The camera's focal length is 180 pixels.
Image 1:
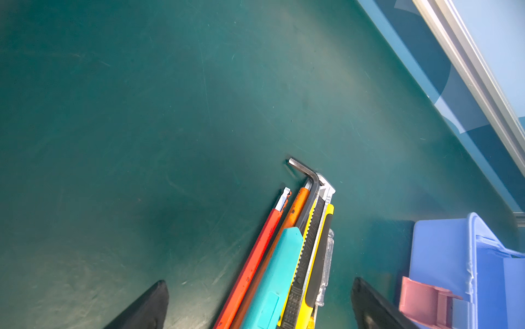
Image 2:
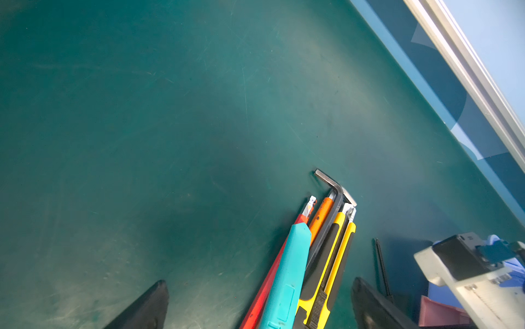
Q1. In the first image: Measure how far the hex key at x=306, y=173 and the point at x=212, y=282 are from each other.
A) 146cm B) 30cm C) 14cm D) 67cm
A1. C) 14cm

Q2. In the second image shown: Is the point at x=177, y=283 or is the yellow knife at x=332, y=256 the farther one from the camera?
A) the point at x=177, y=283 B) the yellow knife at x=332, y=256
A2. B) the yellow knife at x=332, y=256

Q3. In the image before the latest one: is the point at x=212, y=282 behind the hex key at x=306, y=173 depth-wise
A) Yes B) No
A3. B) No

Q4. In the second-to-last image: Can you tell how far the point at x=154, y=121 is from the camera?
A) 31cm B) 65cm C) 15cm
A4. C) 15cm

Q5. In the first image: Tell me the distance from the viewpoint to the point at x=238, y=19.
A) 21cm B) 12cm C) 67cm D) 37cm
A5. A) 21cm

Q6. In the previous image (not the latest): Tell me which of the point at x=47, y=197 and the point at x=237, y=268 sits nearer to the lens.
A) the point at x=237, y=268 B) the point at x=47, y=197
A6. B) the point at x=47, y=197

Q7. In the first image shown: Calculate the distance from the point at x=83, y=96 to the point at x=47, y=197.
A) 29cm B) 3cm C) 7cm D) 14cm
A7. C) 7cm

